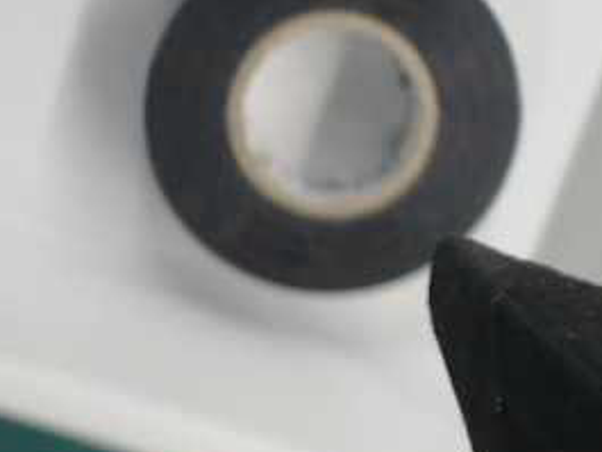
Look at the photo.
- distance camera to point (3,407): 24.5cm
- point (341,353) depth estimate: 28.7cm
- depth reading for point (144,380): 25.9cm
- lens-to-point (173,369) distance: 27.4cm
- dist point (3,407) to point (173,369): 3.9cm
